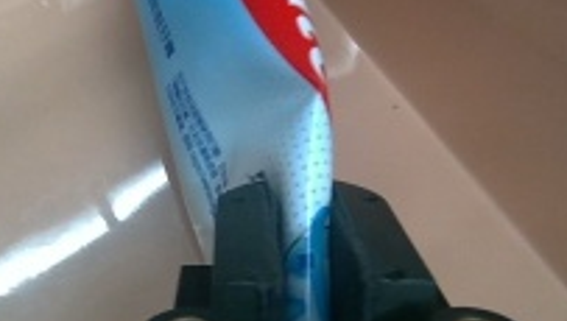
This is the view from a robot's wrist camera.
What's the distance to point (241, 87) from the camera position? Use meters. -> Roughly 0.100 meters.
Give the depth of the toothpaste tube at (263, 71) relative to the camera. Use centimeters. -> Roughly 9.8 centimeters.
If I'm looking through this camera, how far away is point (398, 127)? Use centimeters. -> Roughly 15.9 centimeters.
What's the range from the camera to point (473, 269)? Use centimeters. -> Roughly 14.9 centimeters.
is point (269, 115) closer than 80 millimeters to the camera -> Nope.
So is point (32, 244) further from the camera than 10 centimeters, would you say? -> Yep.
